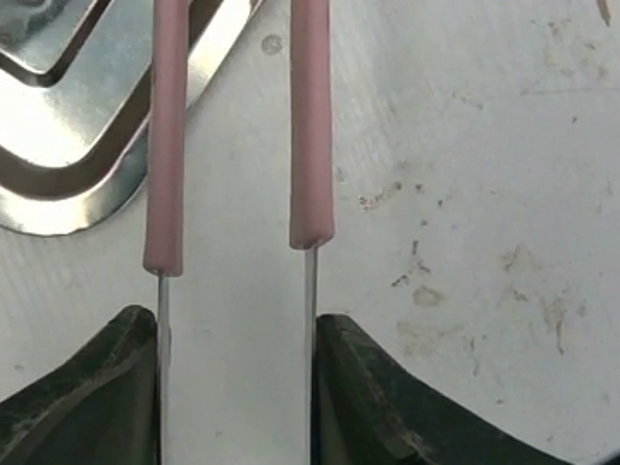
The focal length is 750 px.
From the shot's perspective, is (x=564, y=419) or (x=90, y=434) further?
(x=564, y=419)

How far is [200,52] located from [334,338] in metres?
0.140

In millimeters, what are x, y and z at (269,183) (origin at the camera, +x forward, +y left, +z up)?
(249, 14, 16)

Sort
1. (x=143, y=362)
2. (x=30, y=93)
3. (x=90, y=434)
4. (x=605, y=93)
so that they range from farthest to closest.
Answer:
(x=605, y=93), (x=30, y=93), (x=143, y=362), (x=90, y=434)

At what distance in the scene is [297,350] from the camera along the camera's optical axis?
0.259m

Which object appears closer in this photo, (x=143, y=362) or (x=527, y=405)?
(x=143, y=362)

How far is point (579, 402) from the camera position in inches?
10.76

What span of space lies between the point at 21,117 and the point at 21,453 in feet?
0.607

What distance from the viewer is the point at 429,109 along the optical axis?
0.827ft

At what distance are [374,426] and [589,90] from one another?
20.3 centimetres

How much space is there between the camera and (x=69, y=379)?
0.329ft

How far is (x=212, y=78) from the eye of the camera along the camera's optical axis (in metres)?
0.242

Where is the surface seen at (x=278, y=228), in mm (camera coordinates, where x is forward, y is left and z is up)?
(252, 11, 1)

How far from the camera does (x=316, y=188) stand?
0.128m

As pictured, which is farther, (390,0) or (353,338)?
(390,0)

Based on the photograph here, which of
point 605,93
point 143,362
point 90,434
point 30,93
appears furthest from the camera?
point 605,93

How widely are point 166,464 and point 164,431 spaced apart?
0.040 ft

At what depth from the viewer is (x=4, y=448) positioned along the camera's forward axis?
0.076 m

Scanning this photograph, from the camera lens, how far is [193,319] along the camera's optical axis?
0.253 m

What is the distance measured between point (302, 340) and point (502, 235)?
77 millimetres

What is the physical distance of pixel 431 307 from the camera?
0.859 ft

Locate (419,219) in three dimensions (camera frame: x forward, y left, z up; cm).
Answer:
(25.7, -3.6, 0.4)

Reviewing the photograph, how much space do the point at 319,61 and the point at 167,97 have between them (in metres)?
0.027
